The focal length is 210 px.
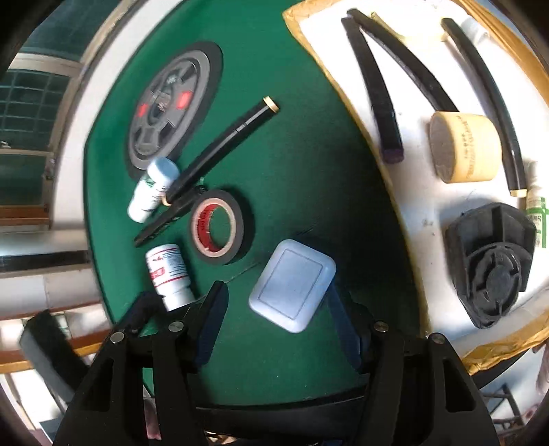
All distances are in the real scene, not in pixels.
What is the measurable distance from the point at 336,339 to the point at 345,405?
67mm

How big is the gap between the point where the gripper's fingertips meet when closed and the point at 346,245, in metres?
0.05

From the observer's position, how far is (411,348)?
0.06 m

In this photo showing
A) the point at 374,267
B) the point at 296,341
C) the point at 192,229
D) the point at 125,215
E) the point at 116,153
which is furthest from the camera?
the point at 116,153

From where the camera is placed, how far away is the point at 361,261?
0.13m

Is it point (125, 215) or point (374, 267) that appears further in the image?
point (125, 215)

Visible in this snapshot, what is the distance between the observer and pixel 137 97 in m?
0.28

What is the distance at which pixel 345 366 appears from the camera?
0.13 metres

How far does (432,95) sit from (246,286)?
20.4 centimetres

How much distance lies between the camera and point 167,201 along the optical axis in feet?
0.65

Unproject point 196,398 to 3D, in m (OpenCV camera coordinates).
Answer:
(-0.116, 0.242, 0.221)

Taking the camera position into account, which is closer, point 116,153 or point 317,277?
point 317,277

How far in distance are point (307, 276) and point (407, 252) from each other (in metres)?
0.07

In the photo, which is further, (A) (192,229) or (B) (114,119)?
(B) (114,119)

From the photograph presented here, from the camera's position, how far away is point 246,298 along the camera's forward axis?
17.1 cm

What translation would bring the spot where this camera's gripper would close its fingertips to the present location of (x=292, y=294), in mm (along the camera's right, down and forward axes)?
(8, -3, -18)

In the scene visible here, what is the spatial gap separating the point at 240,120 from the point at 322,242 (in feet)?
0.38

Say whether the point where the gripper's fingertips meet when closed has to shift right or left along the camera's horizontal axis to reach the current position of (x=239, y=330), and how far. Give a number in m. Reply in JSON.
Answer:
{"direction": "left", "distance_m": 0.034}

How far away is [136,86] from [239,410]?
0.58m

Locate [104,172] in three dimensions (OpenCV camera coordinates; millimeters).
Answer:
(-375, -131, 337)

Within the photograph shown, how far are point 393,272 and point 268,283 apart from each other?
0.264ft

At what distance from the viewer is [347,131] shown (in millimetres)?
130

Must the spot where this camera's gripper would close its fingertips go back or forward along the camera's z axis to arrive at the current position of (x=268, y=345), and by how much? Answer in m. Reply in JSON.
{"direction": "forward", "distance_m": 0.034}

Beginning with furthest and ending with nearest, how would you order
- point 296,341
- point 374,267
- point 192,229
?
point 192,229
point 296,341
point 374,267

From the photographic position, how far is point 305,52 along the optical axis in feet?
0.45

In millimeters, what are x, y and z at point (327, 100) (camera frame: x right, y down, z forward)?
(39, -100, 134)

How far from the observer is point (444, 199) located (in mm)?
97
